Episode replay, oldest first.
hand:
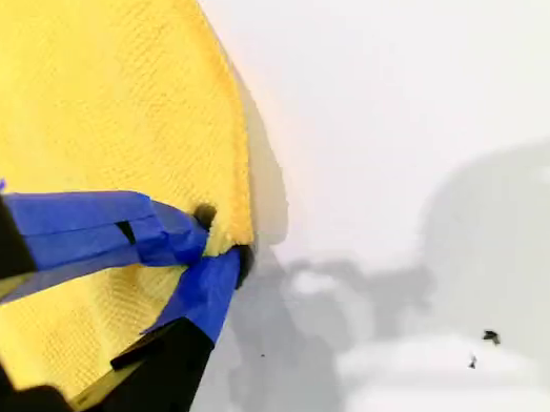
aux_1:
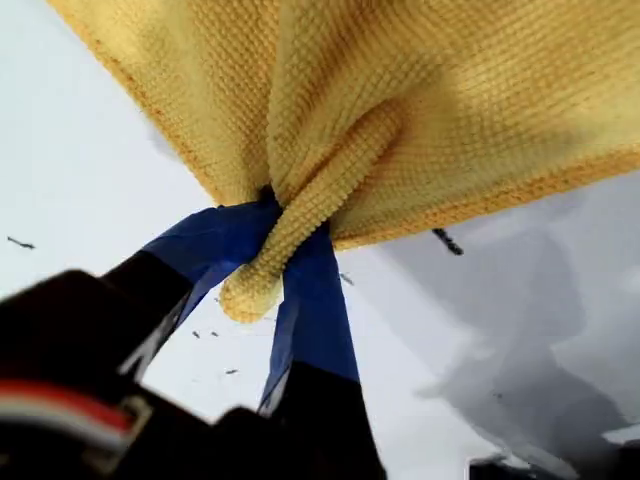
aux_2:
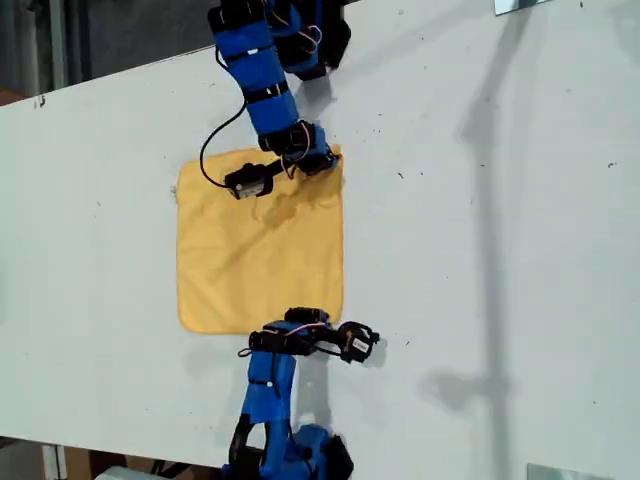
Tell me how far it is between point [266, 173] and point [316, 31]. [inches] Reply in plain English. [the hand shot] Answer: The segment joining point [266, 173] and point [316, 31] has a length of 1.9 inches.
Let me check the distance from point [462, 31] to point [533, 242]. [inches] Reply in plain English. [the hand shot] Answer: The estimated distance from point [533, 242] to point [462, 31] is 2.4 inches.
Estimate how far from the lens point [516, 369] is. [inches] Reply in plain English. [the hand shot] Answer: The camera sees point [516, 369] at a depth of 5.3 inches.
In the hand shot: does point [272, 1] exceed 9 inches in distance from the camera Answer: no
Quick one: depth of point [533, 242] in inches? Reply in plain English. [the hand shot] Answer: Point [533, 242] lies at roughly 5.1 inches from the camera.
